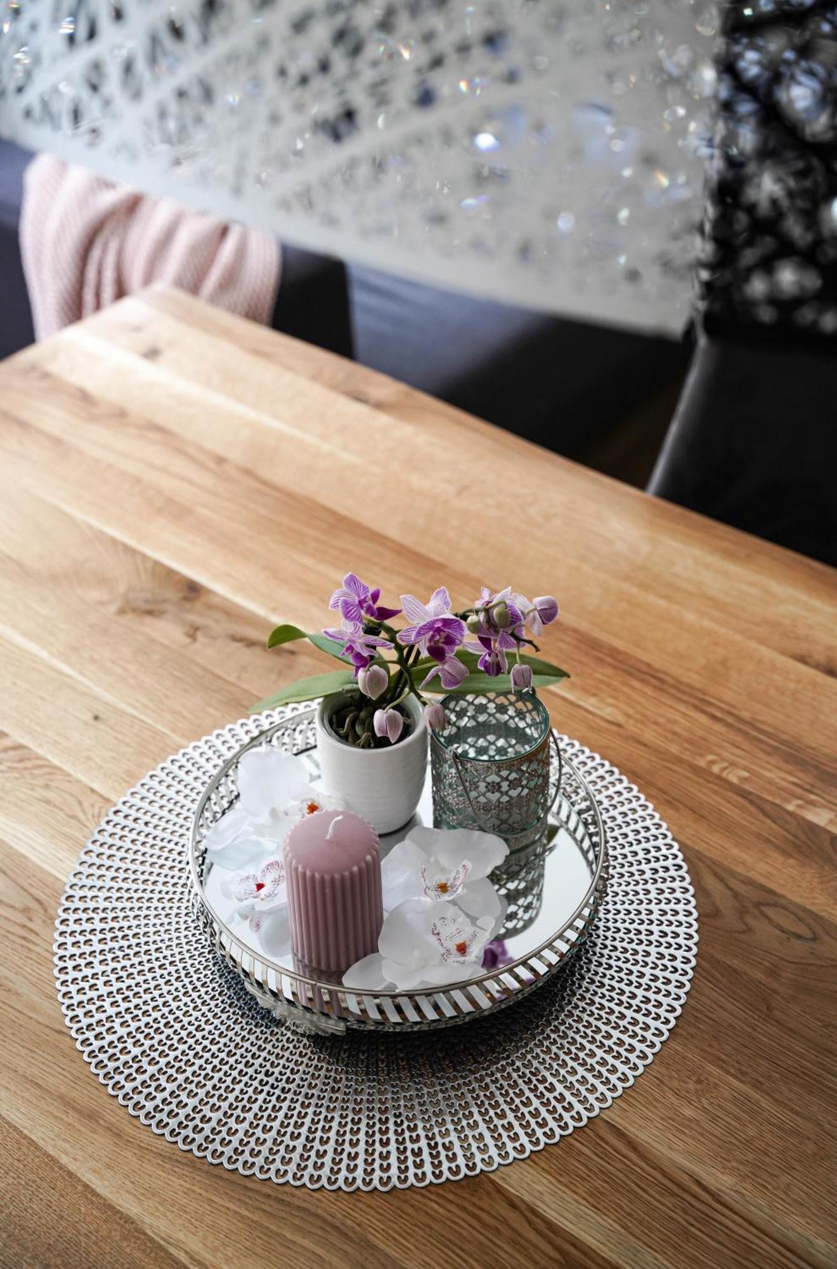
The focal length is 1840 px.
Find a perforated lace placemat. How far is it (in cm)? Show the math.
Location: (359, 1077)
Opposite edges: (59, 996), (673, 1021)
Size in pixels = sqrt((673 - 59)^2 + (1021 - 996)^2) = 615 px
Actual size ≈ 36.2 cm
Distance from the camera = focal length * actual size / size in pixels = 1840 * 36.2 / 615 = 108.3 cm
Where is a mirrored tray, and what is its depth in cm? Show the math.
Location: (524, 882)
Opposite edges: (196, 912), (600, 901)
Size in pixels = sqrt((600 - 196)^2 + (912 - 901)^2) = 404 px
Actual size ≈ 24.5 cm
Distance from the camera = focal length * actual size / size in pixels = 1840 * 24.5 / 404 = 111.6 cm
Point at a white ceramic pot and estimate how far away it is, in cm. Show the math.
Location: (375, 769)
Opposite edges: (317, 727), (417, 801)
Size in pixels = sqrt((417 - 317)^2 + (801 - 727)^2) = 124 px
Actual size ≈ 7.6 cm
Distance from the camera = focal length * actual size / size in pixels = 1840 * 7.6 / 124 = 112.8 cm
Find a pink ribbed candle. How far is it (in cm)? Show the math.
Location: (333, 888)
Opposite edges: (331, 811), (336, 971)
Size in pixels = sqrt((336 - 331)^2 + (971 - 811)^2) = 160 px
Actual size ≈ 9.2 cm
Distance from the camera = focal length * actual size / size in pixels = 1840 * 9.2 / 160 = 105.8 cm
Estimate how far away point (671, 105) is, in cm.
191.3
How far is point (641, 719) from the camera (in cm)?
132.1
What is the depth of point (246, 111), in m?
2.087
